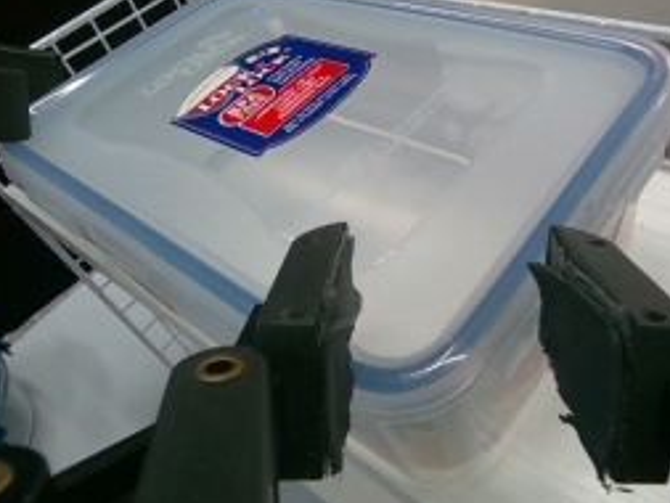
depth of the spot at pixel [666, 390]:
71 millimetres
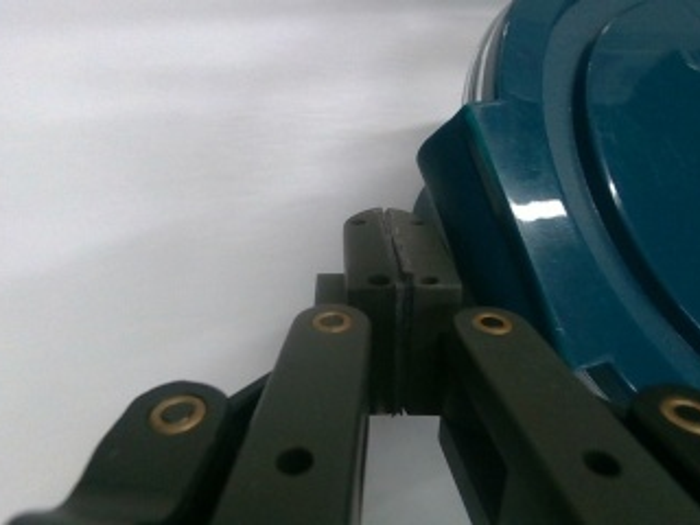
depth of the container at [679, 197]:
99 millimetres
